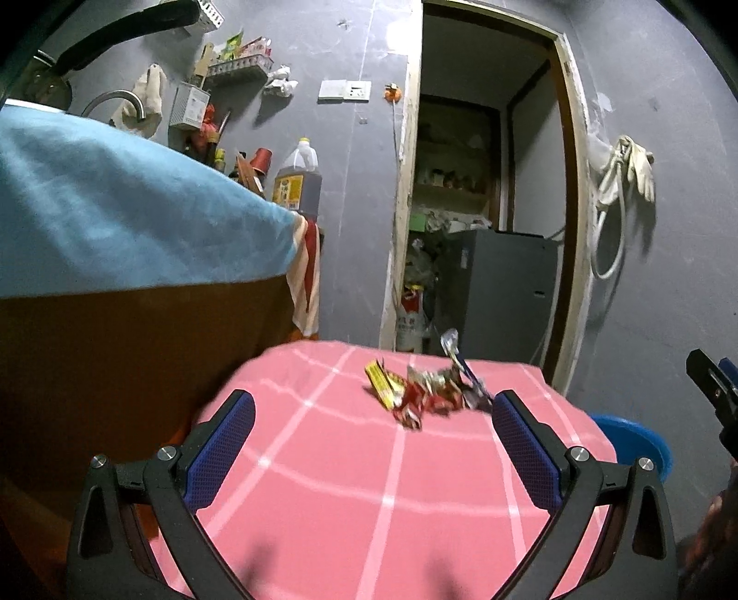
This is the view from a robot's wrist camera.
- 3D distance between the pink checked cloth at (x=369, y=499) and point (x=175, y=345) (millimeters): 210
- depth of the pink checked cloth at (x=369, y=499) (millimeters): 181
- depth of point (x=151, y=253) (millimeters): 160
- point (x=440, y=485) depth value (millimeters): 196
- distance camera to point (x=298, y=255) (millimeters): 564
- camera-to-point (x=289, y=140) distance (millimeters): 768
